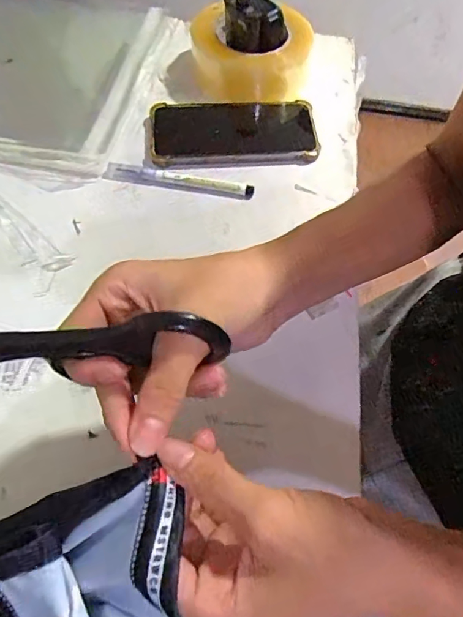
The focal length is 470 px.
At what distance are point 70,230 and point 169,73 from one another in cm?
23.3

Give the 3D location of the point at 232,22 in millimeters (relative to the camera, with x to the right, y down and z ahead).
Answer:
(3, -278, 463)

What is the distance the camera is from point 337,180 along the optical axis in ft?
1.52

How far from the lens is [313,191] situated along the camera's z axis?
460mm

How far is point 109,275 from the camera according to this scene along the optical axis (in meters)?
0.25

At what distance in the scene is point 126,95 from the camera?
0.51 meters

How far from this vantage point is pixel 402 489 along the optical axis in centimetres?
37.6

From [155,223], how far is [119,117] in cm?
13.0

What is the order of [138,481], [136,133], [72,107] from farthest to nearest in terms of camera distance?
1. [72,107]
2. [136,133]
3. [138,481]

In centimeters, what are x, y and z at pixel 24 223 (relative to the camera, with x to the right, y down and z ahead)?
(-18.1, -7.7, 44.0)

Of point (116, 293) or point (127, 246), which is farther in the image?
point (127, 246)

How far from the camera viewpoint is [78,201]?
17.76 inches

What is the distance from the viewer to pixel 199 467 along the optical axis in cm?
21.2

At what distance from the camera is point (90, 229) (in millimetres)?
439

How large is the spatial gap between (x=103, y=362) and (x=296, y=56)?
413 millimetres

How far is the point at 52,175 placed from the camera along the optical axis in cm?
46.4

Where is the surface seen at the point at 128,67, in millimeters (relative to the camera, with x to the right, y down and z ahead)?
(-110, -265, 532)

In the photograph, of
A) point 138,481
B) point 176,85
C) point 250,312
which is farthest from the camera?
point 176,85

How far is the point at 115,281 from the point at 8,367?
0.593 ft

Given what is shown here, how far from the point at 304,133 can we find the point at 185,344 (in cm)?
36.1

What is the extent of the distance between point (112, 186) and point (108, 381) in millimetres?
288

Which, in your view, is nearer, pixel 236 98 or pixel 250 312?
pixel 250 312

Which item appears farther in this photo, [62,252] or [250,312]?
[62,252]
